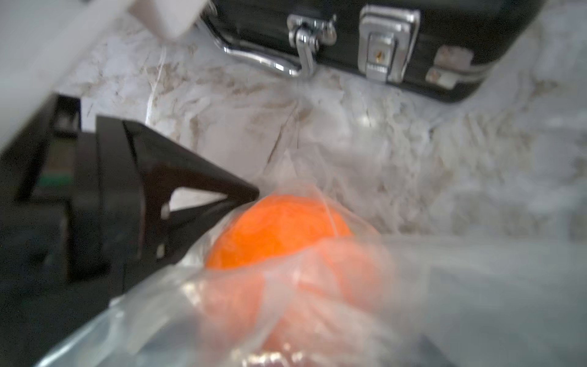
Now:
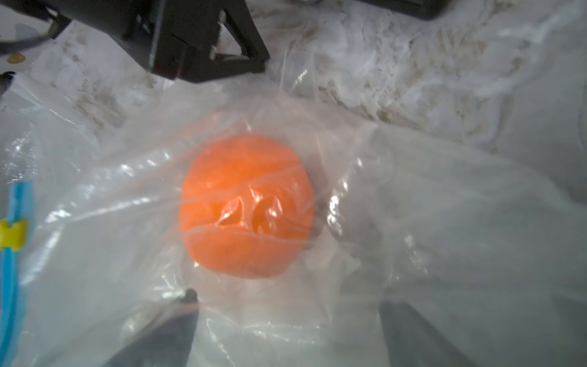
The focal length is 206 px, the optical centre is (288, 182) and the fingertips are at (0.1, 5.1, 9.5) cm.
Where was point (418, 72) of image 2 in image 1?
[447, 172]
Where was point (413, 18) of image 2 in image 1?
[431, 99]
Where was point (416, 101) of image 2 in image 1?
[450, 214]
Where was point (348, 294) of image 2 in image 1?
out of view
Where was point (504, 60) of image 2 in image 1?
[560, 160]
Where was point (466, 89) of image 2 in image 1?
[515, 199]
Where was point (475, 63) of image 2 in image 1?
[521, 163]
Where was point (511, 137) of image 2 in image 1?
out of view
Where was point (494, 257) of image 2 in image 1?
out of view
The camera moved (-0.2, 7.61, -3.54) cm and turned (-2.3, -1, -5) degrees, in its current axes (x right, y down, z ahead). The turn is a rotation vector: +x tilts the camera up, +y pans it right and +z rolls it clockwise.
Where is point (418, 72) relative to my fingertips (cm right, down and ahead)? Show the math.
Match in image 1: (447, 172)
Lens distortion: small
Corrected for the turn = (447, 172) rotated by (2.3, 1, 5) degrees = (454, 178)
Disparity in y = 178 - 72 = 106 px
Pixels from centre = 178 - 182 = -4 px
Depth = (focal length · move down - pixels from centre · move ahead) / disparity = (206 · 7.61 - (-4) · (-3.54)) / 106 = (1567.66 - 14.16) / 106 = 1553.5 / 106 = 14.7 cm
Right of the camera ≈ 9.3 cm
Down from the camera ≈ -7.3 cm
Offset = (right, down, depth) - fingertips = (9.3, -7.3, 14.7) - (0.1, 5.1, 9.5) = (9.2, -12.4, 5.2) cm
Between the fingers? no
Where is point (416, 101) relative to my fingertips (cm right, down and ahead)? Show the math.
Match in image 1: (450, 214)
Lens distortion: small
Corrected for the turn = (450, 214) rotated by (2.3, 1, 5) degrees = (452, 220)
Disparity in y = 220 - 101 = 119 px
Pixels from centre = 220 - 182 = 38 px
Depth = (focal length · move down - pixels from centre · move ahead) / disparity = (206 · 7.61 - 38 · (-3.54)) / 119 = (1567.66 - (-134.52)) / 119 = 1702.18 / 119 = 14.3 cm
Right of the camera ≈ 8.9 cm
Down from the camera ≈ -5.2 cm
Offset = (right, down, depth) - fingertips = (8.9, -5.2, 14.3) - (0.1, 5.1, 9.5) = (8.8, -10.3, 4.8) cm
Between the fingers? no
